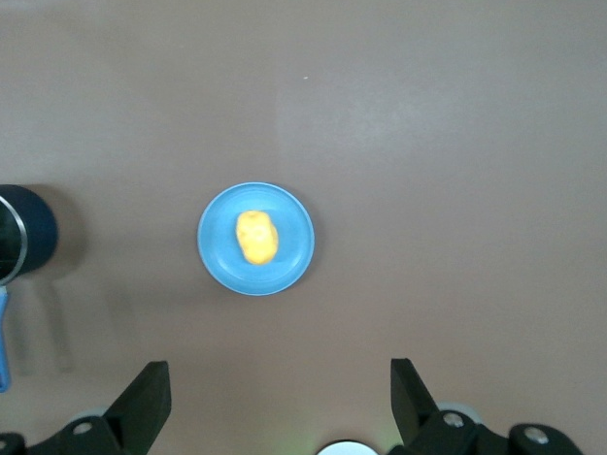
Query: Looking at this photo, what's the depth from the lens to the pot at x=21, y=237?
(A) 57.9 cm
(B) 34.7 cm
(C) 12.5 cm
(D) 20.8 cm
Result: A
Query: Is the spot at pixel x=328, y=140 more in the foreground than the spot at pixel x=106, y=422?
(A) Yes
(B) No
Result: B
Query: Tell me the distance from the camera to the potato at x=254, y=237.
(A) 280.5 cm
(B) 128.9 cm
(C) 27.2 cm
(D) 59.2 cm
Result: D
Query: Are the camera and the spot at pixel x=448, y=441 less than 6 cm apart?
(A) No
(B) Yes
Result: A
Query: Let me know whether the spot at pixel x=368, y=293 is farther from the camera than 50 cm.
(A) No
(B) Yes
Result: B
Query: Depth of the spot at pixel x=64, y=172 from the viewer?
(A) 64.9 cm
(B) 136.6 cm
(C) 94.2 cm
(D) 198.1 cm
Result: A
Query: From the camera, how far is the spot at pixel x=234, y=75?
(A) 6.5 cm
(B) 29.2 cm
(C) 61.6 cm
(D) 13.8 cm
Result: C
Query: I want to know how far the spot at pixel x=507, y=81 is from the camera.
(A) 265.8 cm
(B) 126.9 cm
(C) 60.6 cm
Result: C
